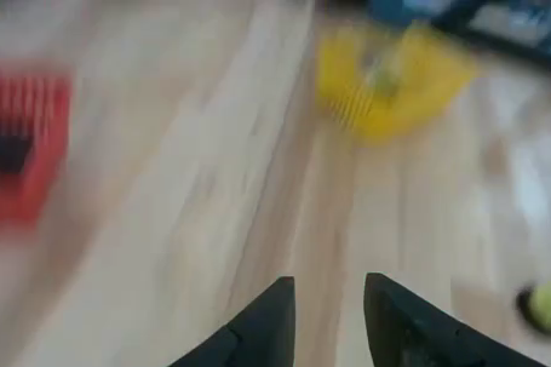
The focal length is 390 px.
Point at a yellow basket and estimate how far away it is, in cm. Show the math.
Pixel: (394, 76)
Opposite edges: (317, 82), (466, 82)
Apparent size = 466 - 317 = 149 px
Physical size ~ 15.4 cm
Depth = focal length * physical size / apparent size = 390 * 15.4 / 149 = 40.3 cm
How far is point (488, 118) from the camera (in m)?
0.480
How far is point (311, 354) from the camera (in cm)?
25.0
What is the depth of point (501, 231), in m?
0.362
